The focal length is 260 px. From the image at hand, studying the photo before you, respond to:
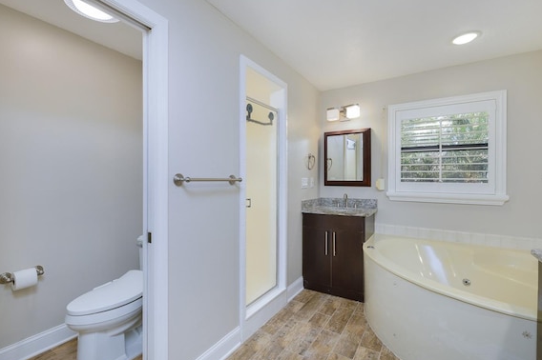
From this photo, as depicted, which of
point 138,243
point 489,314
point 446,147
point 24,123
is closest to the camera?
point 489,314

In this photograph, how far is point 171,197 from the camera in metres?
1.42

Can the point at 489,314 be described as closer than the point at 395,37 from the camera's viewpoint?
Yes

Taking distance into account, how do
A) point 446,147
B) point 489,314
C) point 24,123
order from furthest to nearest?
1. point 446,147
2. point 24,123
3. point 489,314

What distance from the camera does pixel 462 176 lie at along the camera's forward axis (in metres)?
2.54

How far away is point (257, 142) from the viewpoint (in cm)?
250

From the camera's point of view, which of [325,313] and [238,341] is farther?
[325,313]

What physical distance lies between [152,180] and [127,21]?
80 cm

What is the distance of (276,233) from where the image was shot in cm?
256

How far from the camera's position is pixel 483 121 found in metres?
2.45

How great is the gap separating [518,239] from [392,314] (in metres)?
1.50

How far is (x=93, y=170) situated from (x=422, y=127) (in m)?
3.19

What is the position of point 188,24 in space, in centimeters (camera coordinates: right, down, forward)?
(-49, -93, 152)

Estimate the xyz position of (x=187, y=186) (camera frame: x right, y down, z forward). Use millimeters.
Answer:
(-495, 36, 1514)

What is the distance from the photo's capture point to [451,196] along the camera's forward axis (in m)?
2.55

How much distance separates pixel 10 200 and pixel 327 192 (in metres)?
2.91

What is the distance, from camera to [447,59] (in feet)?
7.97

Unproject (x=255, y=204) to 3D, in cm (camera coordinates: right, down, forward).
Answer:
(-16, 24, 252)

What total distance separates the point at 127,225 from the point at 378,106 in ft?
9.67

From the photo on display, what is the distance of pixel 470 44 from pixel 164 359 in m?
3.19

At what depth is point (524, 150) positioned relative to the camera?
2.29 metres

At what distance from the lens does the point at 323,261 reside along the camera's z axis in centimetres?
276
